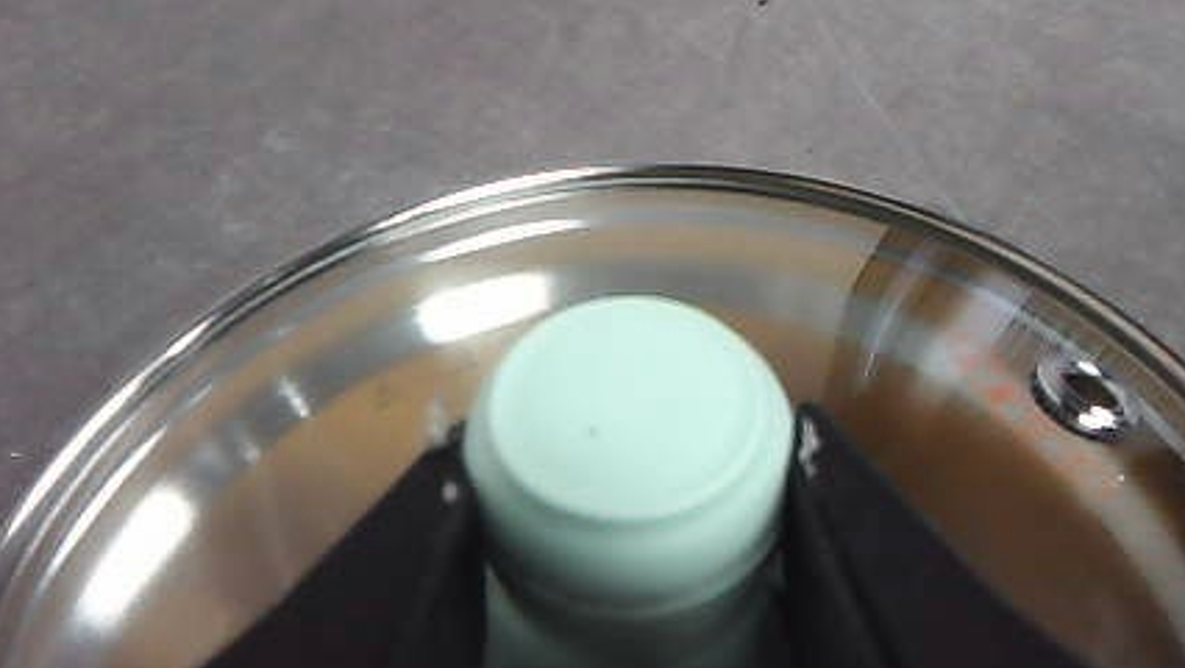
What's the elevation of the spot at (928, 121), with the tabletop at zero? 0 mm
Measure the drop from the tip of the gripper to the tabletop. 180 mm
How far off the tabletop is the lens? 287 mm
